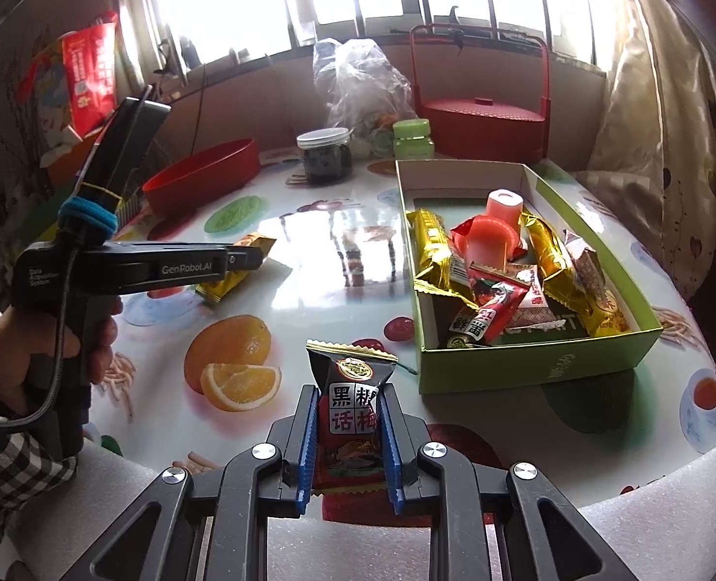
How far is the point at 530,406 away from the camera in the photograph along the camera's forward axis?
12.7cm

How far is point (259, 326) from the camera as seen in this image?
19.3cm

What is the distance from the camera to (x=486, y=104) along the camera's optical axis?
395mm

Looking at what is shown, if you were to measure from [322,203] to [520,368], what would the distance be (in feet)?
0.87

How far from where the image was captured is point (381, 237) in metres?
0.25

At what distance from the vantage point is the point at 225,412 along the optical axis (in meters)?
0.15

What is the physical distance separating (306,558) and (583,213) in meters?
0.38

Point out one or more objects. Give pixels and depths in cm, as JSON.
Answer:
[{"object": "green cardboard box", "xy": [540, 373], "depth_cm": 12.5}, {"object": "dark plum-candy packet", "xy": [350, 398], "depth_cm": 10.4}, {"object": "pink jelly cup", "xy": [504, 205], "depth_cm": 19.5}]

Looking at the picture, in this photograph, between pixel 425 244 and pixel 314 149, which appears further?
pixel 314 149

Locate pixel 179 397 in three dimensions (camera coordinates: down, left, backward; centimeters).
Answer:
(6.6, 11.3, -15.7)

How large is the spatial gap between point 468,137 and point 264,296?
362mm

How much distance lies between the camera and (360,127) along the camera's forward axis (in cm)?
41.4

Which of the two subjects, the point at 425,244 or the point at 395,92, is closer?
the point at 425,244

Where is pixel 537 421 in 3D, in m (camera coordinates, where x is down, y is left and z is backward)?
(0.063, -0.091, -0.120)

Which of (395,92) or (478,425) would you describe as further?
(395,92)

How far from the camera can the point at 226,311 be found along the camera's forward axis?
20.8 cm

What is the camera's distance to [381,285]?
20.8 centimetres

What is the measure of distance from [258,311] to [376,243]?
0.11 m
